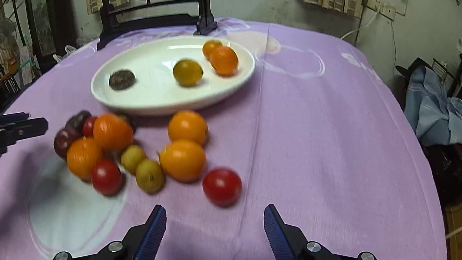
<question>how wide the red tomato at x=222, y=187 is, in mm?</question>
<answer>32 mm</answer>
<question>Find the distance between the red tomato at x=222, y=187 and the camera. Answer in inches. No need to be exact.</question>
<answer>6 in</answer>
